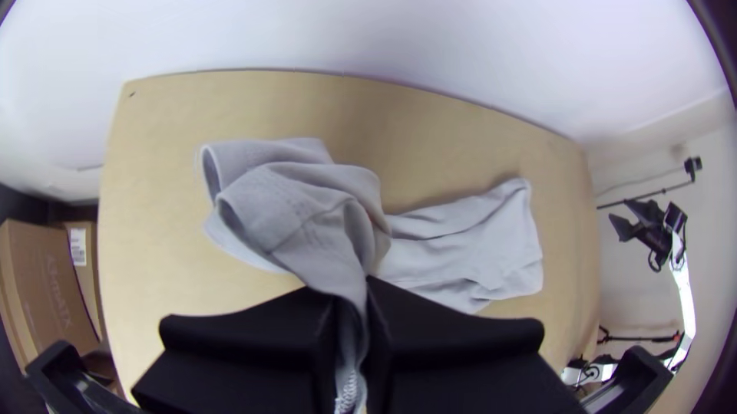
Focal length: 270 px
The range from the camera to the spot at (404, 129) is 38.0 centimeters.
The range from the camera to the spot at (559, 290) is 46.6 centimeters.
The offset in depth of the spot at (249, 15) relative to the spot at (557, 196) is -29.1 centimeters.
